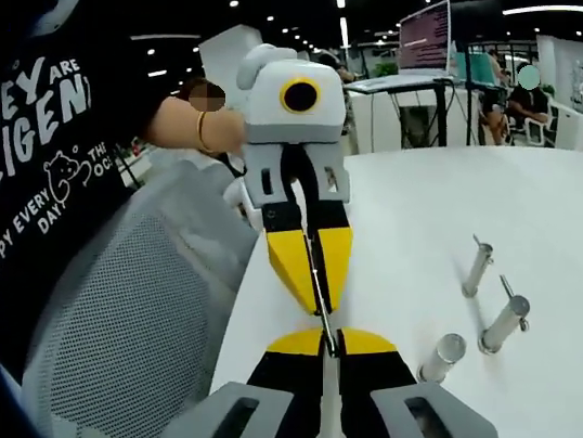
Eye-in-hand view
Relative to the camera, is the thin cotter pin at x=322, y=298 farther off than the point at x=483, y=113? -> No.
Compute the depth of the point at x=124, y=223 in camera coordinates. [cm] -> 20.4
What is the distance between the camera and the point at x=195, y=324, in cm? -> 23.7
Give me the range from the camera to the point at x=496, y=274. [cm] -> 17.0
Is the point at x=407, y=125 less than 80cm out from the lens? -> No.
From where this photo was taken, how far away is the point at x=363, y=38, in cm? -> 363.0
